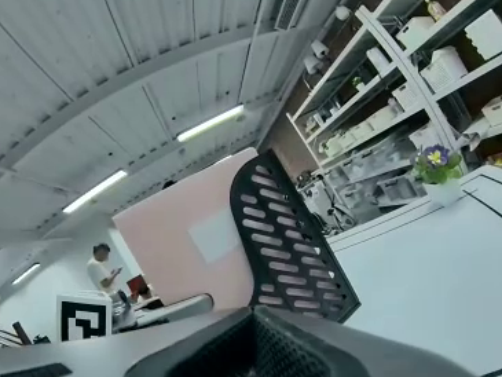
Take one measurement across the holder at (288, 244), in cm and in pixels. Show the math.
Physical size ~ 12.1 cm
Edge pixels: (250, 266), (318, 228)
Apparent size = sqrt((318 - 250)**2 + (266 - 228)**2) = 78 px
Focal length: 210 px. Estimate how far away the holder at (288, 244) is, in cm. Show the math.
Depth = focal length * physical size / apparent size = 210 * 12.1 / 78 = 32.6 cm
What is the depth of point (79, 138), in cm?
218.0
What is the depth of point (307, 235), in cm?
31.5
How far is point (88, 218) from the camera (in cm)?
408.3
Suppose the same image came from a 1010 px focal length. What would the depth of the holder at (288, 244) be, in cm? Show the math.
Depth = focal length * physical size / apparent size = 1010 * 12.1 / 78 = 156.7 cm
